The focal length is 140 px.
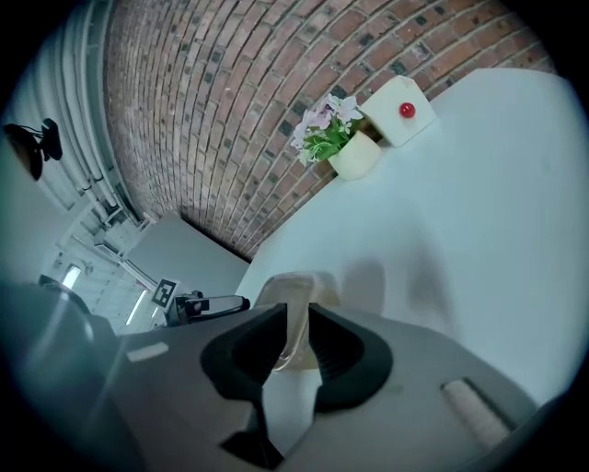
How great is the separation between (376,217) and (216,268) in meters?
1.07

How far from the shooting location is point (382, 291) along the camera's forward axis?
0.420 ft

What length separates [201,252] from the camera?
0.92m

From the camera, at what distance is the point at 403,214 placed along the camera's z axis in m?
0.15

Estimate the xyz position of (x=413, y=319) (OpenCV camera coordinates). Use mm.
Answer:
(102, 70, 87)

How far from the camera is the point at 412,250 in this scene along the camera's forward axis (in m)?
0.12

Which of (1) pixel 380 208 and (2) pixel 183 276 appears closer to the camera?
(1) pixel 380 208

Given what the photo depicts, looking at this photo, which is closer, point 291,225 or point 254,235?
point 291,225

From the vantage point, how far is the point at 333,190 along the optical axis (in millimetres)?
378

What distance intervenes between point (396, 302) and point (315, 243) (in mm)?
214

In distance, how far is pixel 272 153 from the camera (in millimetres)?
450

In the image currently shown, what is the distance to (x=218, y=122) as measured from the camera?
390mm

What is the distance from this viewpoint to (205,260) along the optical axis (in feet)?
3.01

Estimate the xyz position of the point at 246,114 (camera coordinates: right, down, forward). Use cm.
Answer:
(-16.1, -40.8, 35.9)

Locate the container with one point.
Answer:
(289, 286)

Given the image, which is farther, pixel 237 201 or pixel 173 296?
pixel 237 201

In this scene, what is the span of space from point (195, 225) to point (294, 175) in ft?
3.41

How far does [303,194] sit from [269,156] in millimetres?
200
